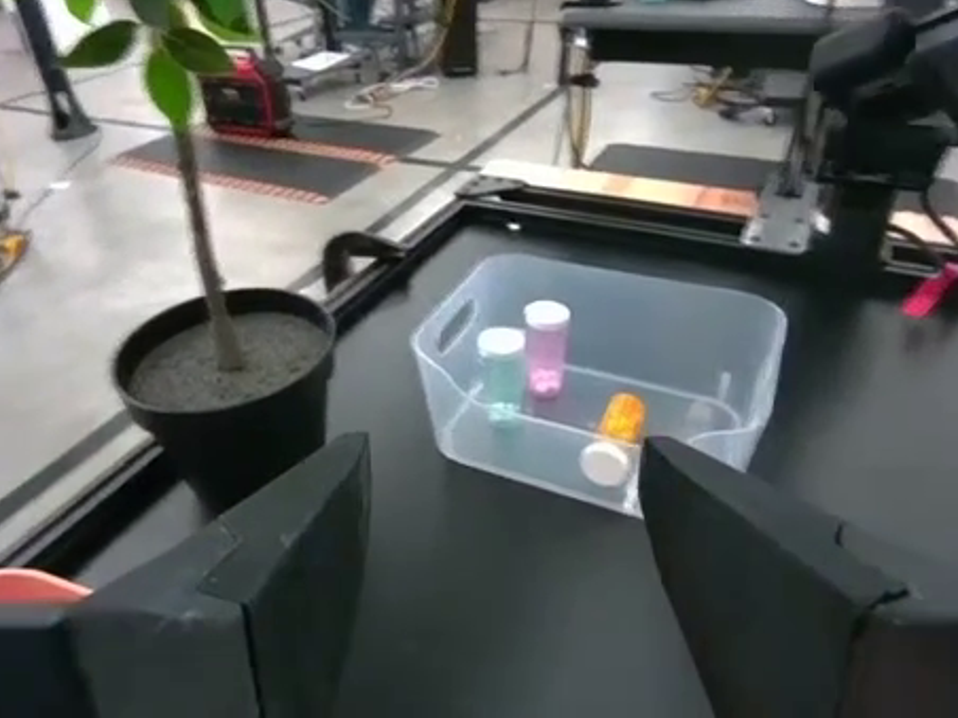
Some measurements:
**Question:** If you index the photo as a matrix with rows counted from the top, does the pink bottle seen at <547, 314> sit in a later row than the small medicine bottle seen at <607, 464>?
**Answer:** no

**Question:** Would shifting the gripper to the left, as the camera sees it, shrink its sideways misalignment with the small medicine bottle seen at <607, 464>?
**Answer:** no

